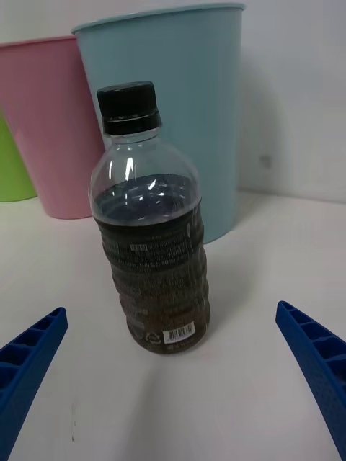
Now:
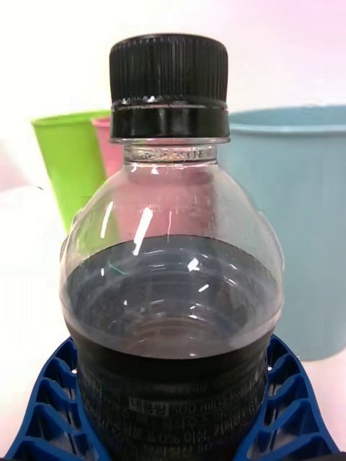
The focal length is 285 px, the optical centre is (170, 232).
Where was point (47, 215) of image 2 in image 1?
out of view
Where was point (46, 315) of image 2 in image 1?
out of view
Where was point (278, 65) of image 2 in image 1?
out of view
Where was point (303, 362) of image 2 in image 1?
hidden
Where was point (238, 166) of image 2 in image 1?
[91, 63]
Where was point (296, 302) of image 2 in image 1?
hidden
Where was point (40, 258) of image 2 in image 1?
out of view
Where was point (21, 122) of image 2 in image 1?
out of view
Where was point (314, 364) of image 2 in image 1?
hidden
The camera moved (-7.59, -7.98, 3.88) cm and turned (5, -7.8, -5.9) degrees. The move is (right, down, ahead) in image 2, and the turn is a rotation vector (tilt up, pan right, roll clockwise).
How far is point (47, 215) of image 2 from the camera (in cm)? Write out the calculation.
In image 1: out of view, so can't triangulate
Estimated depth: about 71.9 cm
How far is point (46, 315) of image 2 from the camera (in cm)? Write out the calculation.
In image 1: out of view, so can't triangulate
Estimated depth: about 38.1 cm
